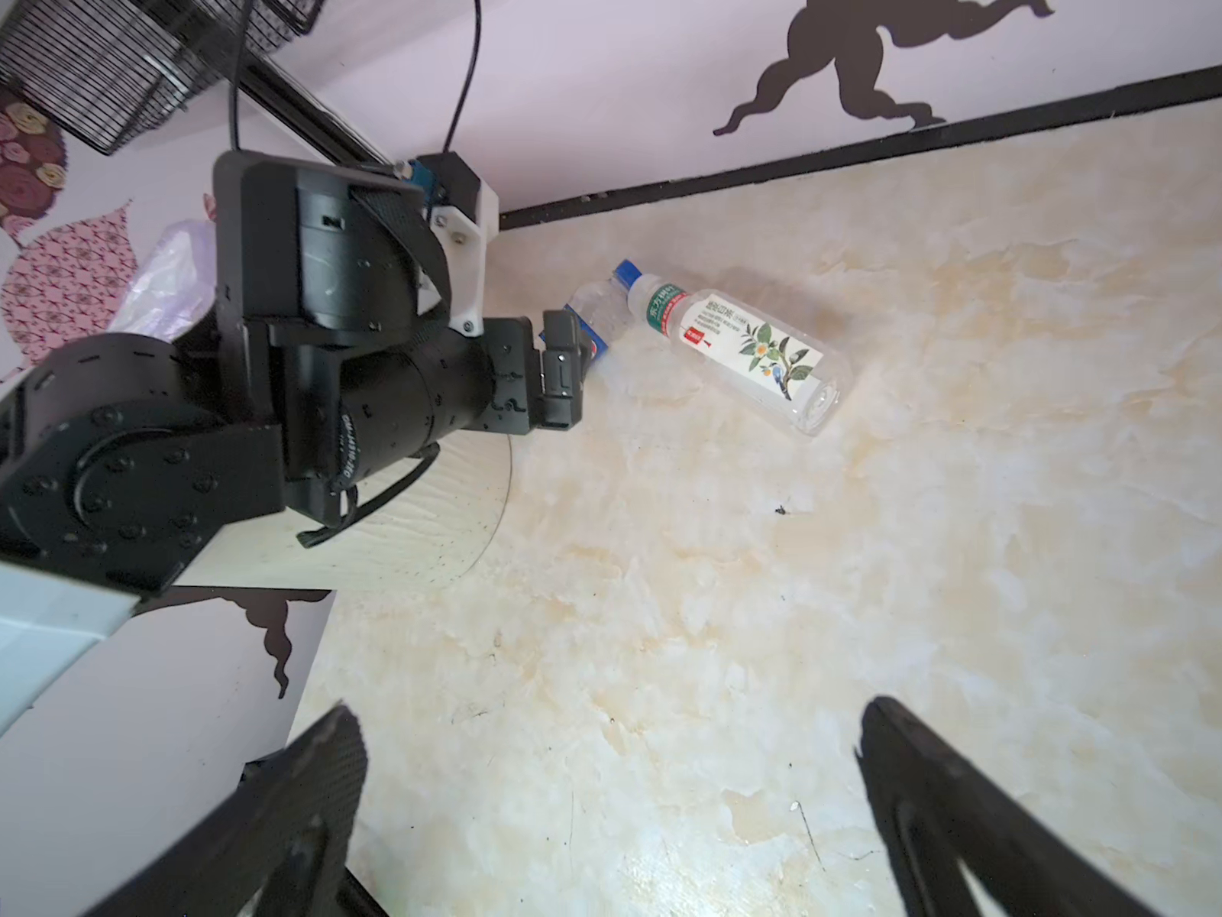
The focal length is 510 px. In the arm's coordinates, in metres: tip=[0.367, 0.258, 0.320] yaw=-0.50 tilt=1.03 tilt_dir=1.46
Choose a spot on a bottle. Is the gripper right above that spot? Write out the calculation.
Bottle: at (776, 364)
Where the gripper would land: (861, 704)
Offset right in the picture ≈ -0.004 m
Offset up in the picture ≈ 0.203 m
Picture right, in the arm's axes = (cos(yaw), sin(yaw)) = (cos(-0.50), sin(-0.50)) = (0.878, -0.479)
Picture up, in the arm's axes = (-sin(yaw), cos(yaw)) = (0.479, 0.878)
Move = offset right · picture right + offset up · picture up = -0.004 · (0.878, -0.479) + 0.203 · (0.479, 0.878) = (0.094, 0.180) m
Target = tip + move = (0.367, 0.258) + (0.094, 0.180) = (0.461, 0.438) m
Distance to move = √(0.094² + 0.180²) = 0.203 m
Lined up (within 0.02 m)? 0.203 ≥ 0.02, so no
